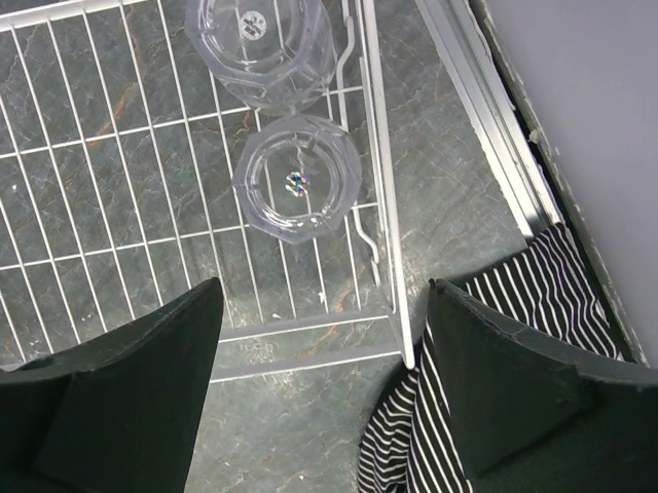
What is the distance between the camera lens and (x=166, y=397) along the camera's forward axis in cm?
9.6

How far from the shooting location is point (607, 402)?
5.4 cm

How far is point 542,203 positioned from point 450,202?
117 mm

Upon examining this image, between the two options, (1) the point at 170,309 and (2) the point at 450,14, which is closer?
(1) the point at 170,309

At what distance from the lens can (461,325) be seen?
113 mm

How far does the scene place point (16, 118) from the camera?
336 millimetres

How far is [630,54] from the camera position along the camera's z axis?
22.9 centimetres

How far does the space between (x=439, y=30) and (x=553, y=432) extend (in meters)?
0.373

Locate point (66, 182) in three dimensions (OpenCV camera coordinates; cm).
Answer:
(-23.1, -5.8, 34.9)

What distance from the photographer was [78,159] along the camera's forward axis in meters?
0.344

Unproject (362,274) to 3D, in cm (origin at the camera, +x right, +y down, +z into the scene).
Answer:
(3.1, 2.5, 36.7)

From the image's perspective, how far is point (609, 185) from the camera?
0.321 m

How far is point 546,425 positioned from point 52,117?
40.6 cm

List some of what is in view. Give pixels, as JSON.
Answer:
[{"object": "metal rail", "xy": [483, 114]}]

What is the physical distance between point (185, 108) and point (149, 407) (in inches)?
11.78

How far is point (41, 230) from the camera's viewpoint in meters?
0.359

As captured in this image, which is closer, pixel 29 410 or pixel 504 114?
pixel 29 410

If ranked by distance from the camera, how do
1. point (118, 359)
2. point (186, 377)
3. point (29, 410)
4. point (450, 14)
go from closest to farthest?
point (29, 410) < point (118, 359) < point (186, 377) < point (450, 14)
